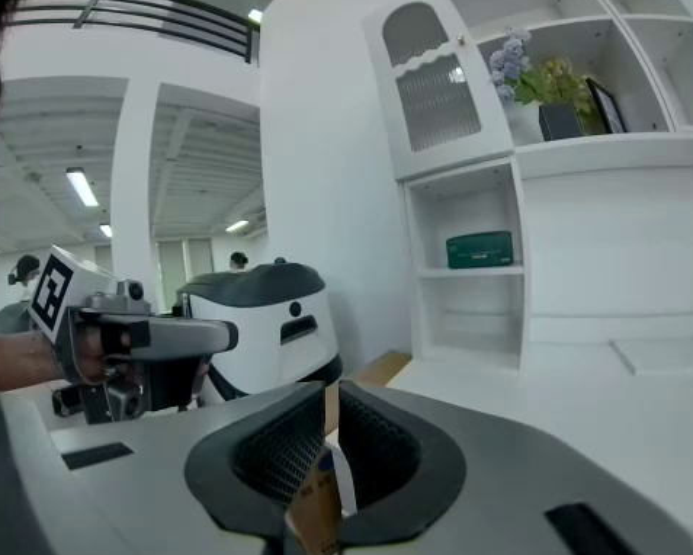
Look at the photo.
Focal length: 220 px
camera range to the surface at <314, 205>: 117.7cm
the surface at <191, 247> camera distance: 476.1cm
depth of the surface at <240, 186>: 351.1cm
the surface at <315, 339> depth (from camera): 82.6cm
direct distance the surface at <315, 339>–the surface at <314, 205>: 73.2cm
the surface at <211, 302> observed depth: 66.5cm
